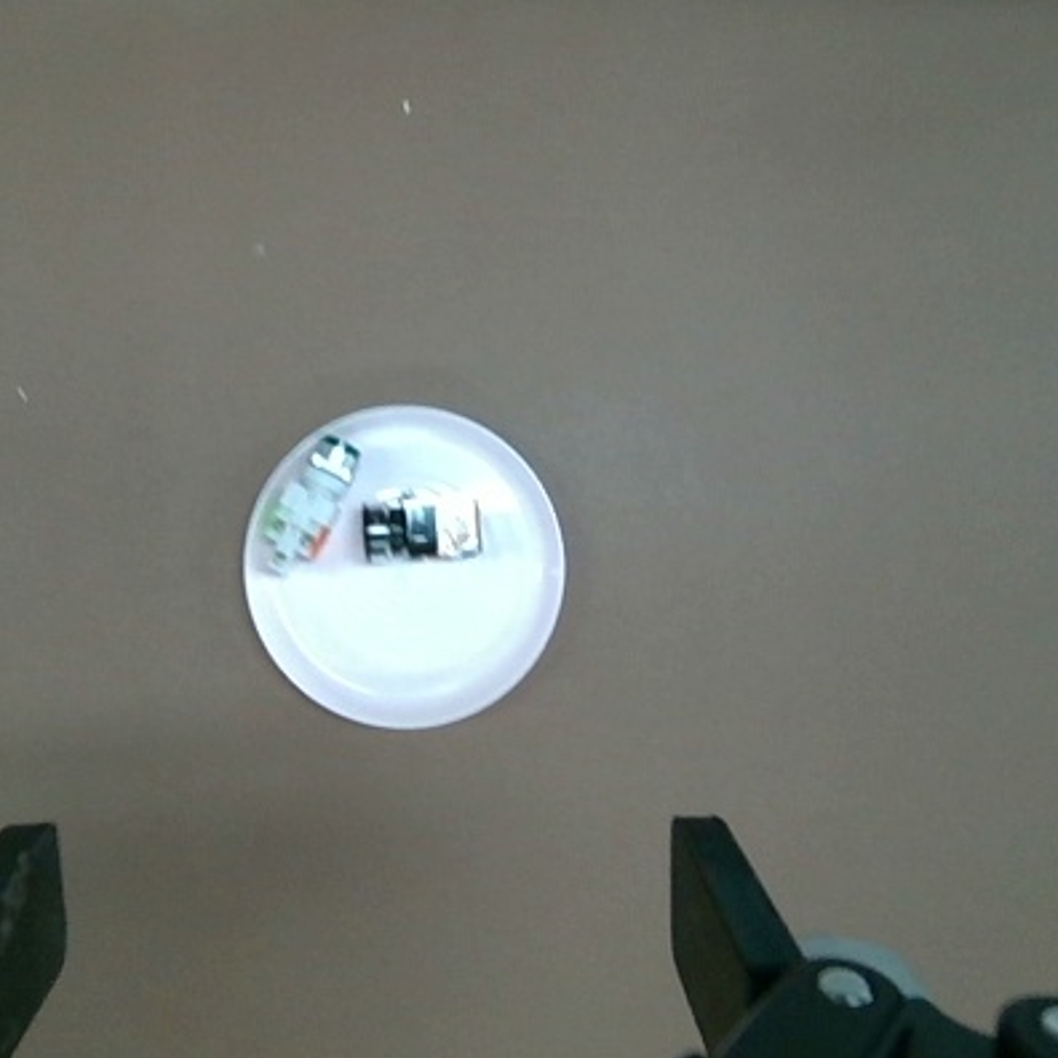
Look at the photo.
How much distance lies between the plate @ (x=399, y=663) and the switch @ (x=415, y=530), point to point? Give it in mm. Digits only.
79
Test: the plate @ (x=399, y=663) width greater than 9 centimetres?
yes
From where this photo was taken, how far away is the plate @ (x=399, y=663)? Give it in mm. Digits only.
607
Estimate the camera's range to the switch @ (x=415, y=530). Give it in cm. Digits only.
61.2
